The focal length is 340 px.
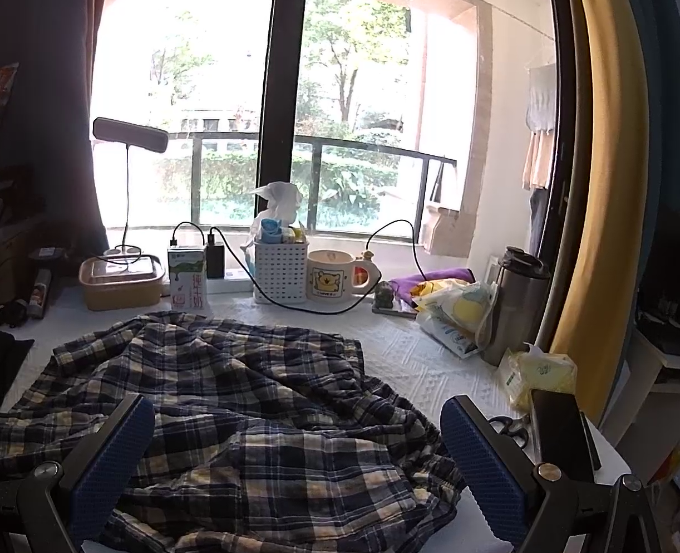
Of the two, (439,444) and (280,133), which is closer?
(439,444)

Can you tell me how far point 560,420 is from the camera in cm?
32.2

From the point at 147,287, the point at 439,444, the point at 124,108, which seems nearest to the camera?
the point at 439,444

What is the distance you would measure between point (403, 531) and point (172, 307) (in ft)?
1.70

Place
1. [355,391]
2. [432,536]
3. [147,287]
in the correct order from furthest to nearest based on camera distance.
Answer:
1. [147,287]
2. [355,391]
3. [432,536]

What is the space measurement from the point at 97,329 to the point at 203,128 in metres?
1.70

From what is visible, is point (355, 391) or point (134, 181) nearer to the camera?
point (355, 391)

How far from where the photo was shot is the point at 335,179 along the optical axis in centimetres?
217.1

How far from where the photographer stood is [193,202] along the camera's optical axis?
78.37 inches

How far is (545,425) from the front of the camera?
1.047ft

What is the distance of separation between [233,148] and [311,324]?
68.69 inches

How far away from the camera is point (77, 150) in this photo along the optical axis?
1.502ft

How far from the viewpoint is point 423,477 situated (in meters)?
0.23

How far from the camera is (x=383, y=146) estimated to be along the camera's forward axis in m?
2.16

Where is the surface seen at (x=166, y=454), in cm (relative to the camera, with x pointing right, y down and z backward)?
(-13.9, 14.4, -22.4)

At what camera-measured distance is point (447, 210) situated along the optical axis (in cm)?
223.2

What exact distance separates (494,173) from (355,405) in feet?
7.48

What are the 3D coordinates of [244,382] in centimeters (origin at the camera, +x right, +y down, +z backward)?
(-10.3, 11.6, -35.0)

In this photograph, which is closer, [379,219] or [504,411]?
[504,411]

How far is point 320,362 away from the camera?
374 mm

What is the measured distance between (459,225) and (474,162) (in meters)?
0.46

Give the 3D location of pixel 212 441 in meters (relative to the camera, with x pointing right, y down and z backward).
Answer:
(-0.103, 0.136, -0.244)

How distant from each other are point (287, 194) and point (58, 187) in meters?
0.47
